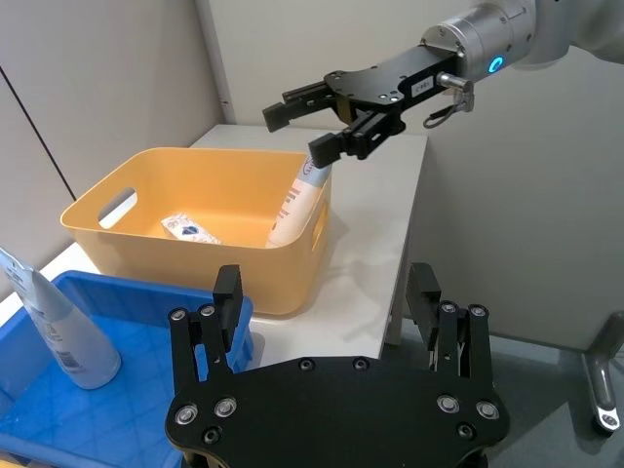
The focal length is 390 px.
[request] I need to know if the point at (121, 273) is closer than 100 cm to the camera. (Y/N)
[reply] Y
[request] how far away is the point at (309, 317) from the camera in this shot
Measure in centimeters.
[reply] It's 45.5 cm away.
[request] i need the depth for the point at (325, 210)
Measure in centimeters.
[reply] Around 51.1 cm.
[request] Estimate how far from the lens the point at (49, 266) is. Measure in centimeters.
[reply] Its depth is about 55.3 cm.
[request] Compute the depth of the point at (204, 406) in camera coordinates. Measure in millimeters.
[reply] Maybe 109 mm.
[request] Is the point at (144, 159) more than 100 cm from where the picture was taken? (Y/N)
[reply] N
